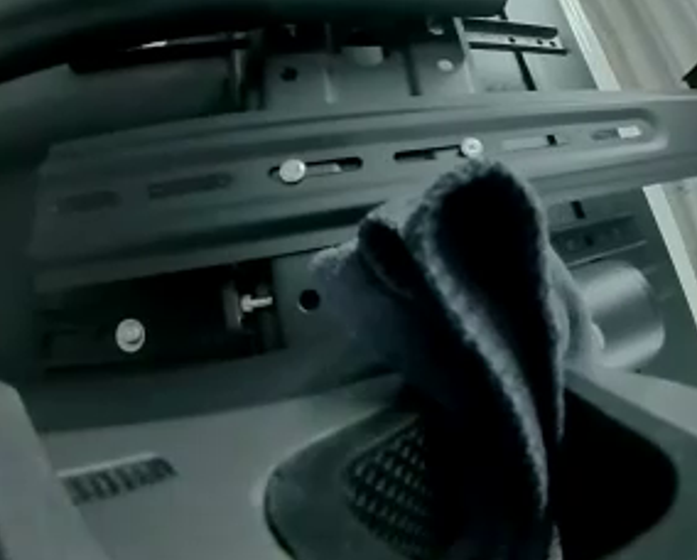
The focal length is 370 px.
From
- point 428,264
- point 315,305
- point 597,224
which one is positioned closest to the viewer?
point 428,264

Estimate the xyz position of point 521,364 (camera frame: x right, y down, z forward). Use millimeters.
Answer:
(34, 19, 72)

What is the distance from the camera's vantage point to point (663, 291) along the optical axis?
27.7 centimetres

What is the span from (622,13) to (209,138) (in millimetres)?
2170

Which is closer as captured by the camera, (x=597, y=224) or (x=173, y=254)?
(x=173, y=254)

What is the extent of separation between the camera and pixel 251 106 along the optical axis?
0.668 ft

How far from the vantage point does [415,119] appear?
0.592ft

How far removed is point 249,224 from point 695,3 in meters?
1.925

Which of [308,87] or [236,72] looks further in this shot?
[236,72]

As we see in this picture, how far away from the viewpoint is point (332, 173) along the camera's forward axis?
7.07 inches

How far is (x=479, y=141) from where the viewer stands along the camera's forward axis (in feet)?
0.578

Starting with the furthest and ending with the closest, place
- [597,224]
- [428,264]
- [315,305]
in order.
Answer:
1. [597,224]
2. [315,305]
3. [428,264]

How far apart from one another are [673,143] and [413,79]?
0.181 meters

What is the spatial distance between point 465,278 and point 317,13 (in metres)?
0.180

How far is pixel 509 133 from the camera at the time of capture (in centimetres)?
17.6

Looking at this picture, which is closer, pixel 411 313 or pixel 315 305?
pixel 411 313

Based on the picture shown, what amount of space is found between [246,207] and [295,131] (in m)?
0.044

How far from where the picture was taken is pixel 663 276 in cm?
27.9

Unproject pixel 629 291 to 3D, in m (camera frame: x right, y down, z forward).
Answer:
(0.105, 0.010, 0.116)

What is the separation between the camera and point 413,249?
7.1 centimetres

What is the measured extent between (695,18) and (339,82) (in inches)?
71.98

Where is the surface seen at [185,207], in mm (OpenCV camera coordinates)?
(-78, -30, 182)

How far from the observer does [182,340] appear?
8.37 inches
